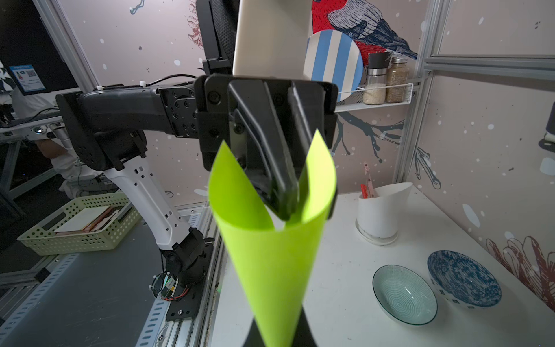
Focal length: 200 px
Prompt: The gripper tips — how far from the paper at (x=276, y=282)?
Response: 6cm

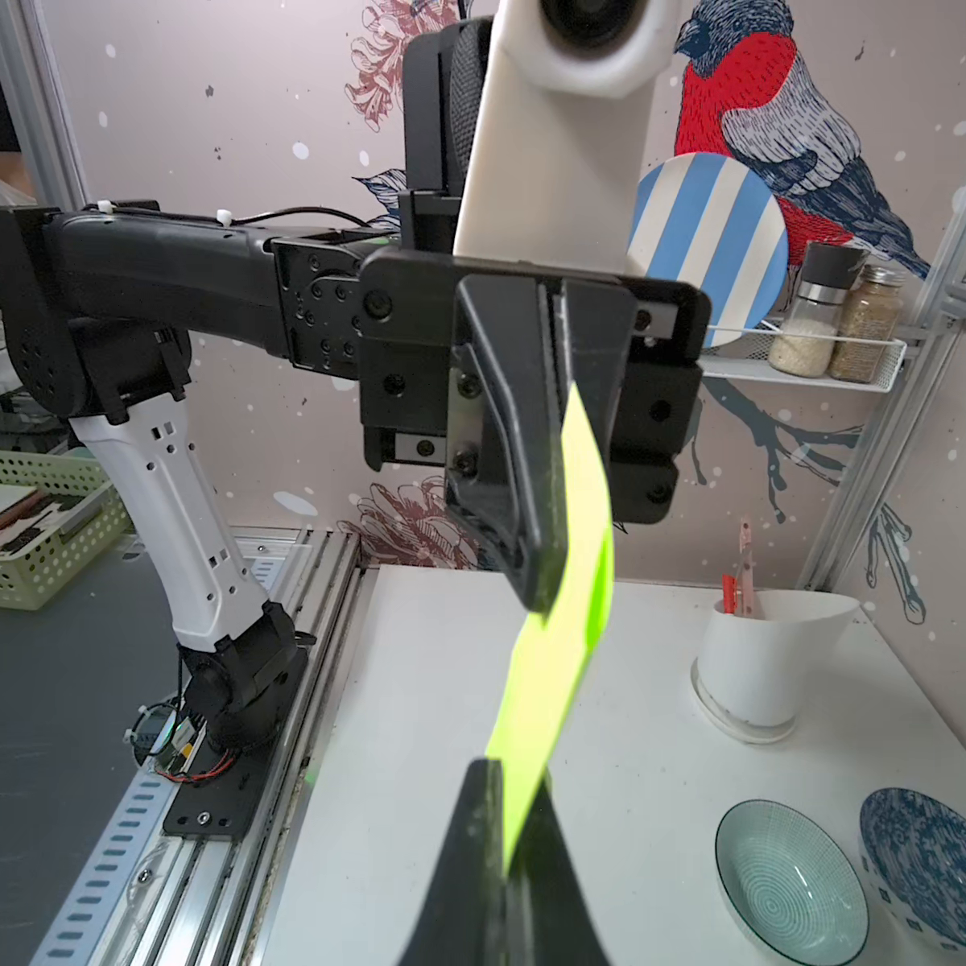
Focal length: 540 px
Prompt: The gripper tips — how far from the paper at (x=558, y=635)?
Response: 3cm

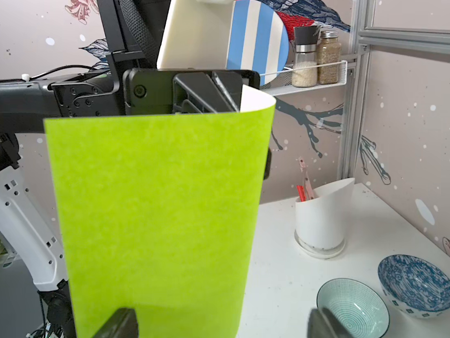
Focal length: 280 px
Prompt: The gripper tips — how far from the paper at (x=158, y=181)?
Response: 5cm

